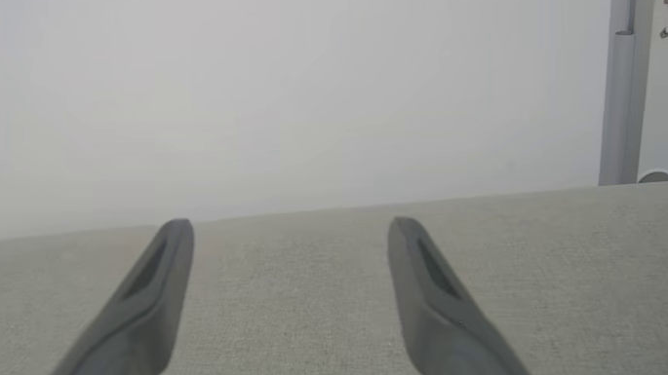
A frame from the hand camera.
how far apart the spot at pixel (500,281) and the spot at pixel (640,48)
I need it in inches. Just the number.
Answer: 15.7
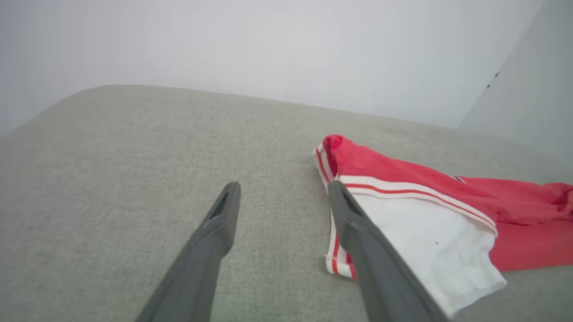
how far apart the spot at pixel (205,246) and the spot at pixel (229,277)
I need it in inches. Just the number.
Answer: 4.6
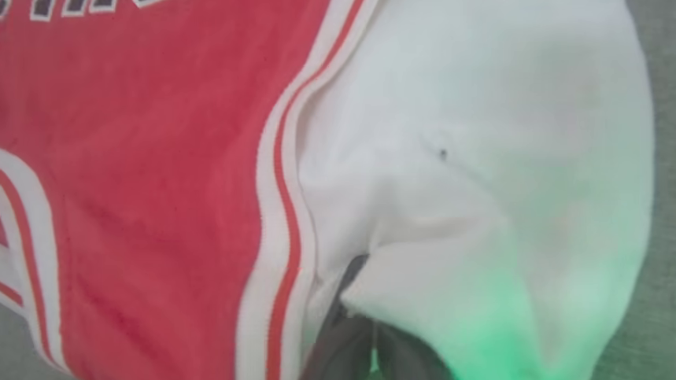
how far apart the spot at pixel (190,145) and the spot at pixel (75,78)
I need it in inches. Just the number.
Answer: 2.5
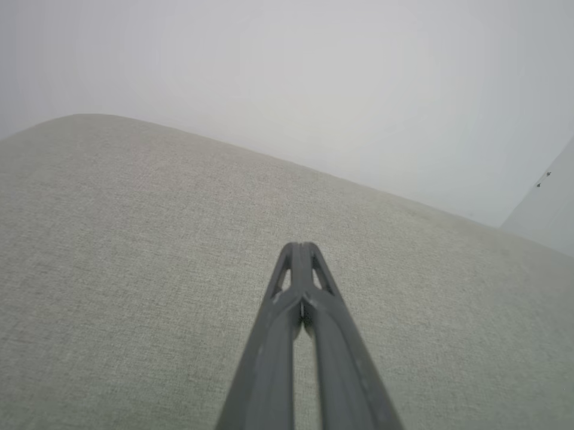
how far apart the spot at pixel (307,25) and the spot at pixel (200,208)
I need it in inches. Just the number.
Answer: 17.5
